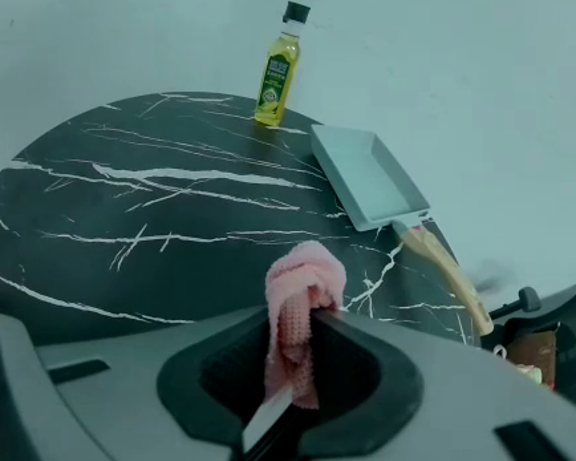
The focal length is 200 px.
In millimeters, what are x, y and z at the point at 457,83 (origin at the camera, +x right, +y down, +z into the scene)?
(412, -352, 315)

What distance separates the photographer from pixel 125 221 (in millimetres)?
187

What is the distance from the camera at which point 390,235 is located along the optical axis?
0.922 ft

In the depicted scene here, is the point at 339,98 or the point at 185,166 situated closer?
the point at 185,166

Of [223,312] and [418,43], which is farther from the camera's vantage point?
[418,43]

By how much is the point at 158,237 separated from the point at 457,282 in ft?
1.114

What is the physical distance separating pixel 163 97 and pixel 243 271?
37.7 cm

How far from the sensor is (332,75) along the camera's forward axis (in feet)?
1.534

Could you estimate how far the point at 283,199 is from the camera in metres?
0.261

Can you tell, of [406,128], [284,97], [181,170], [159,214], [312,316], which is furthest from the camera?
[406,128]

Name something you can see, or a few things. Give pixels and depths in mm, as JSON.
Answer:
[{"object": "bottle", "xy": [278, 68], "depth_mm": 255}, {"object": "cloth", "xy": [300, 299], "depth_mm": 94}]

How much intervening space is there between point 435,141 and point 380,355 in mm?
610

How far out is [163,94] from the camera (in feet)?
1.038

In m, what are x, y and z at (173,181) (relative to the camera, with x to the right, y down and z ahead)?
(-0.144, -0.059, 0.229)

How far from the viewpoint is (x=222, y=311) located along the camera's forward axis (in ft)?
0.576

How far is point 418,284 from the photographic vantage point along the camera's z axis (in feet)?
0.814

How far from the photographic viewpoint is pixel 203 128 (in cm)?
29.3

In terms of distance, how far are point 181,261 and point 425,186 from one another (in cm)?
66.9
